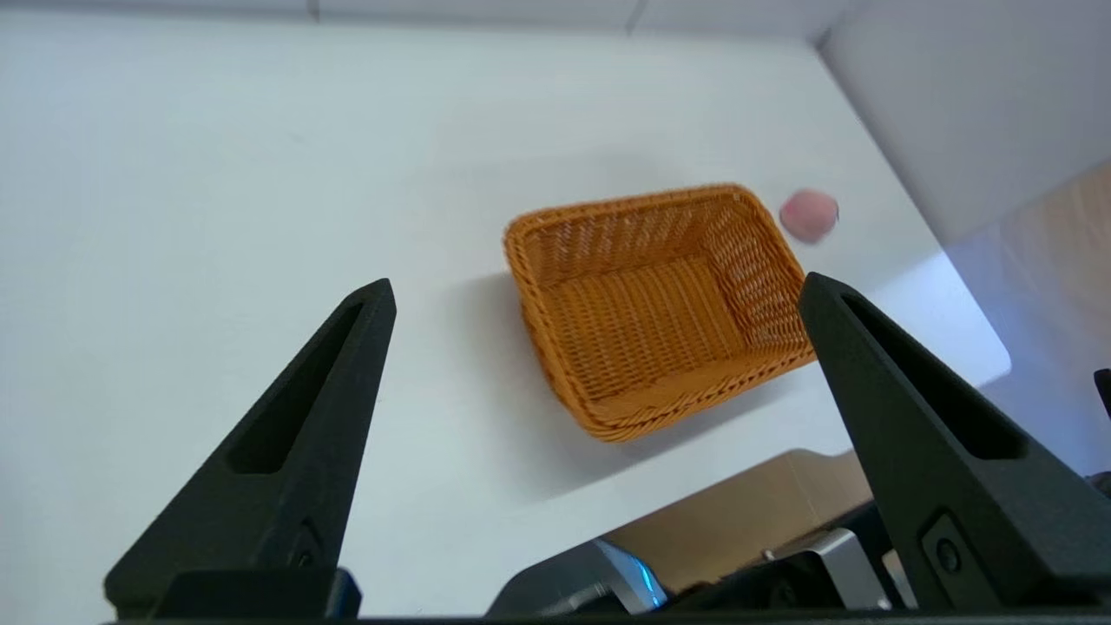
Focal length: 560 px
Could you tell me whether the basket at <650, 303> would fit into a gap 8 cm wide? -> No.
Which is the more distant of the basket at <650, 303> and the peach at <810, 215>? -> peach
